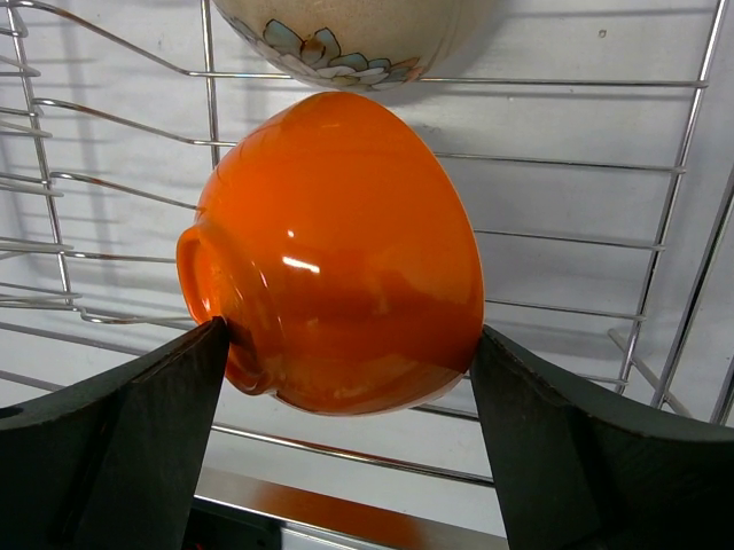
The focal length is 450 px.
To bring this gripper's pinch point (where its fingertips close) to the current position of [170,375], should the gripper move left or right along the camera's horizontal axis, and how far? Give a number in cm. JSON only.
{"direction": "left", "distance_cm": 4.0}

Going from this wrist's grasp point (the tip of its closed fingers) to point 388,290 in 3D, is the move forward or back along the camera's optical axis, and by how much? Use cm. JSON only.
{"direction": "back", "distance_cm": 3.4}

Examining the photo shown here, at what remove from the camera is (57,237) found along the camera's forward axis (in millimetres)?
273

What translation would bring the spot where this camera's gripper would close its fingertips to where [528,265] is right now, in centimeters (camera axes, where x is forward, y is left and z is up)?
(6.5, -8.4, 2.4)

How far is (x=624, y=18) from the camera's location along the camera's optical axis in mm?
173

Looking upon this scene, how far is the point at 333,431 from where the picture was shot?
27.9 centimetres

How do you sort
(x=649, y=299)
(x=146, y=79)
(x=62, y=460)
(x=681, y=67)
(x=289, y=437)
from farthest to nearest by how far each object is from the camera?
(x=289, y=437)
(x=146, y=79)
(x=649, y=299)
(x=681, y=67)
(x=62, y=460)

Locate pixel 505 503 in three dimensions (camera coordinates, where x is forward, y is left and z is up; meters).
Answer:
(0.114, -0.036, -0.058)

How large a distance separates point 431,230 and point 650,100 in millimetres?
131

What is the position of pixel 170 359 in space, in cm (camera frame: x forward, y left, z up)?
(10.8, 4.7, -2.0)

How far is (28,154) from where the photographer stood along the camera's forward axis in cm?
27.1

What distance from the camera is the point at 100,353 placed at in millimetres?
313

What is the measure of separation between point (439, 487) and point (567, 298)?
0.140 metres

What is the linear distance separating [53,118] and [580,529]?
0.316 meters

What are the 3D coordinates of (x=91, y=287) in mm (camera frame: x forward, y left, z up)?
(294, 181, -6)

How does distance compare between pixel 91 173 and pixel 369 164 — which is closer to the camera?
pixel 369 164

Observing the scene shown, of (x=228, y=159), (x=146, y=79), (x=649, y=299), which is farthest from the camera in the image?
(x=146, y=79)

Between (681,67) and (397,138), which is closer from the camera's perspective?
(397,138)

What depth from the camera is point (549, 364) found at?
0.348 feet

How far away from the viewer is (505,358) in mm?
114

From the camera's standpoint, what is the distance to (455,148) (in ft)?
0.675

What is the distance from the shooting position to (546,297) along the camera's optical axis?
0.217m

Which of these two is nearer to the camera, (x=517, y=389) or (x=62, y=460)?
(x=62, y=460)

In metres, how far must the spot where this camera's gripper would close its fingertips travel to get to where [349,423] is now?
0.144

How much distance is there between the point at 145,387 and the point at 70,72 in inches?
9.26

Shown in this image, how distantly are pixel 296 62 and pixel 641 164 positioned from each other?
0.483ft

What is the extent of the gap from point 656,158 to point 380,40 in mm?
130
